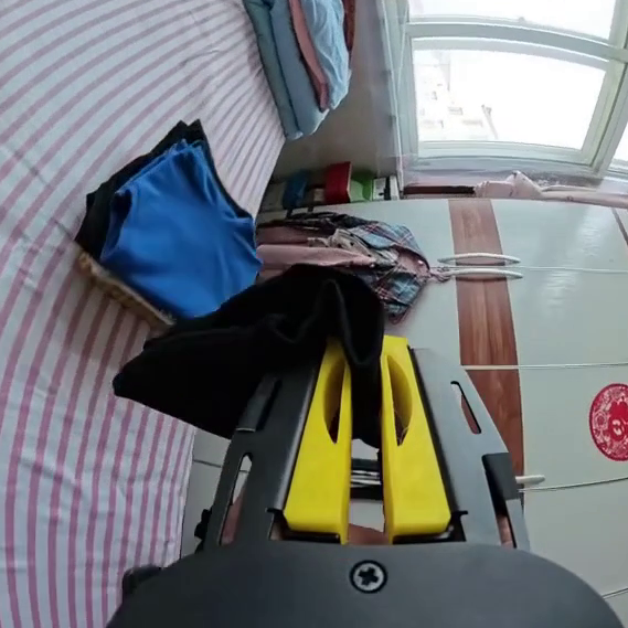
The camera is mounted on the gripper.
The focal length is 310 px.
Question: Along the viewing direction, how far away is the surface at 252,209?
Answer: Around 0.921 meters.

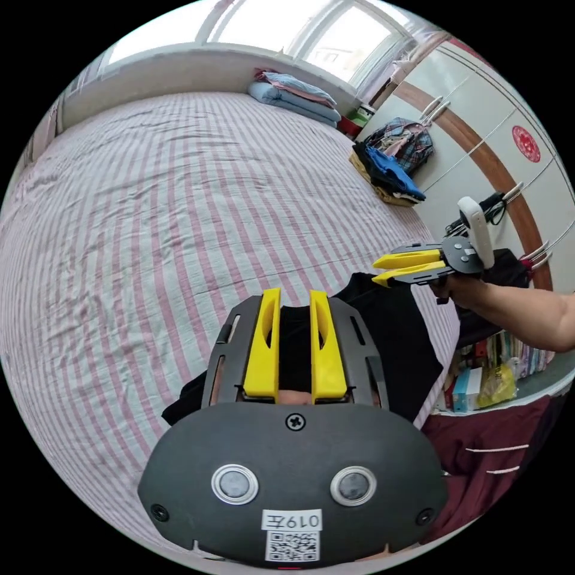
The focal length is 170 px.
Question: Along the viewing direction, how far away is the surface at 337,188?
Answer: Around 0.494 meters.

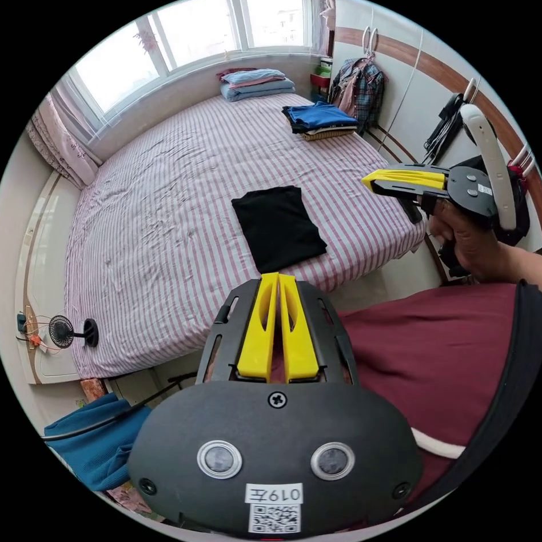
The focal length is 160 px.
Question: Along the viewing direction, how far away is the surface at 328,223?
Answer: Around 0.633 meters.

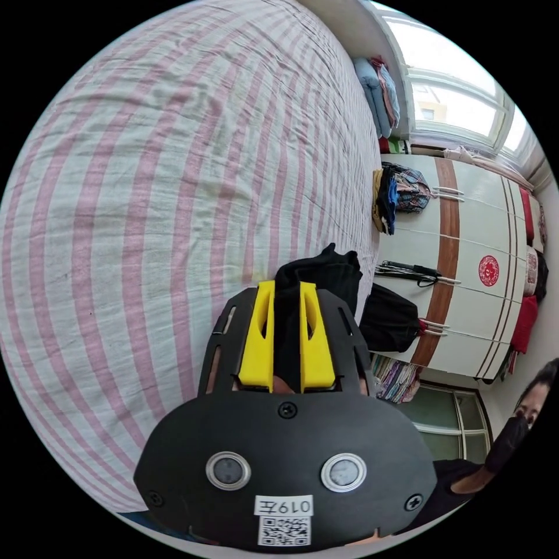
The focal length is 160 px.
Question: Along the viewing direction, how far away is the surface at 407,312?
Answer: Around 1.433 meters.

